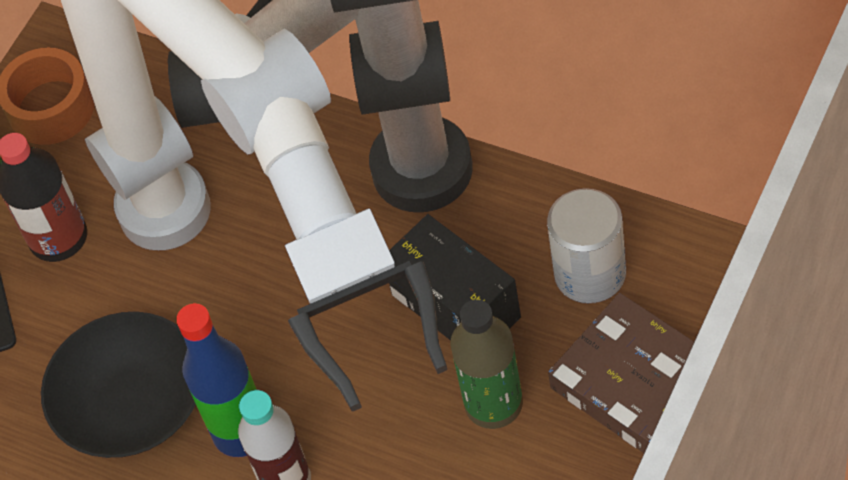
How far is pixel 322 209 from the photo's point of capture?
1760 millimetres

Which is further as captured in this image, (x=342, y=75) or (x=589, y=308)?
(x=342, y=75)

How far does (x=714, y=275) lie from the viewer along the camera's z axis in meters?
2.187

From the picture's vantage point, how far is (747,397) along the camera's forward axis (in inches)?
68.91

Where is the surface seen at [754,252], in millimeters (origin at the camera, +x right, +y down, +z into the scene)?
(250, 9, 1612)

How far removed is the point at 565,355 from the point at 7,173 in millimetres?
600

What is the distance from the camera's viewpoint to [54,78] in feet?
7.939

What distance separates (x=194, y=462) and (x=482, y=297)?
1.101 feet

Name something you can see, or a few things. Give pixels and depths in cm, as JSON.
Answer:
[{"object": "bottle", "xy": [215, 378], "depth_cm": 201.5}, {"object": "box", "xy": [453, 276], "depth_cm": 213.2}]

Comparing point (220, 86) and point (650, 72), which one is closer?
point (220, 86)

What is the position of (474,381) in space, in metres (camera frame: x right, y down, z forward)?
(0.048, 0.136, 2.043)

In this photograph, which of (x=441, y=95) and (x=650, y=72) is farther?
(x=650, y=72)

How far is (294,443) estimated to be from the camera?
2.039m

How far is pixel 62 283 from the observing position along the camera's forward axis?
2278mm

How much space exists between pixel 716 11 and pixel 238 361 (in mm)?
1577

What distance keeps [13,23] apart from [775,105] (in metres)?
1.265

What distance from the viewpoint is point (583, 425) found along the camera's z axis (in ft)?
6.936

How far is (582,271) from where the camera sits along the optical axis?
213.0cm
